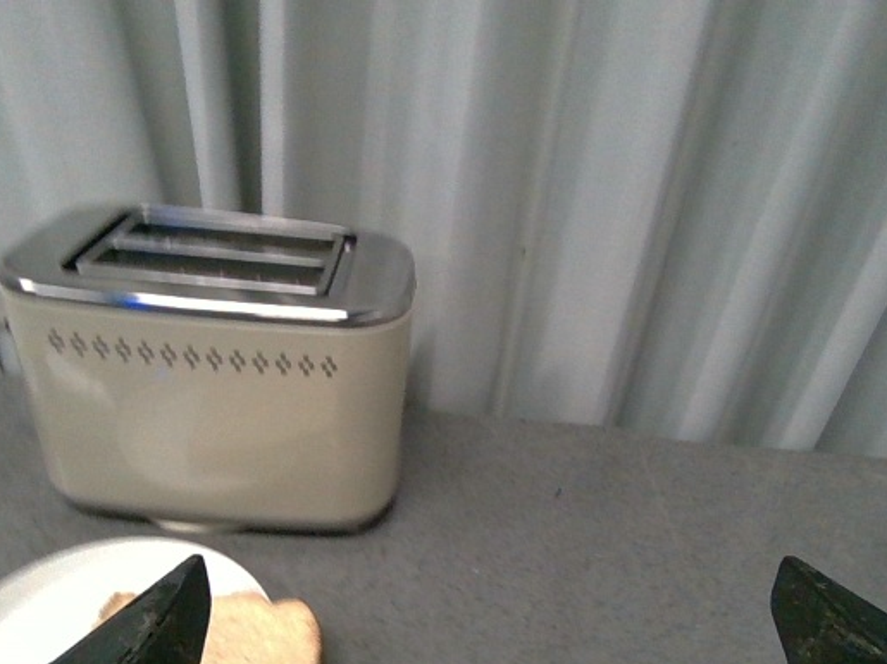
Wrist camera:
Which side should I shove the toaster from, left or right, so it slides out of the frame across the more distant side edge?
left

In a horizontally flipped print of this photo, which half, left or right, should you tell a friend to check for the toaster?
right

